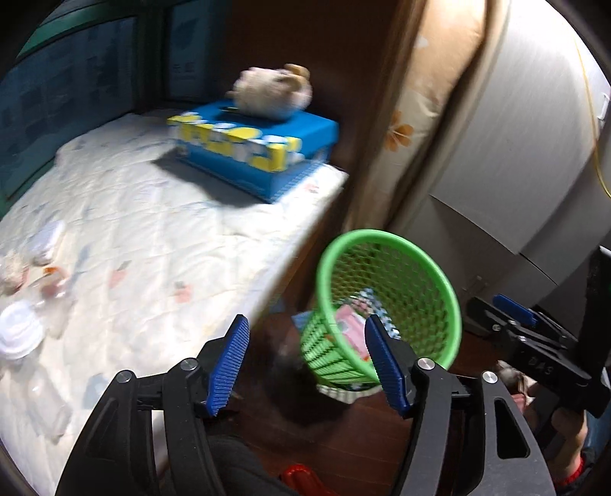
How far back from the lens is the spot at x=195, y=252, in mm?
242 millimeters.
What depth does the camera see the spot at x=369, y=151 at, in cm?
It's about 40.7 centimeters away.
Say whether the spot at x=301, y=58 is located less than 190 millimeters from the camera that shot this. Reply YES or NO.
NO
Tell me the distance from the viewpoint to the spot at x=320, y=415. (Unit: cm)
Maybe 63.5 centimeters.
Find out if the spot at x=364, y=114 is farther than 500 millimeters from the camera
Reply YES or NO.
NO
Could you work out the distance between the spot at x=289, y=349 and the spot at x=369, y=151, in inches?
That's roughly 25.6 inches.
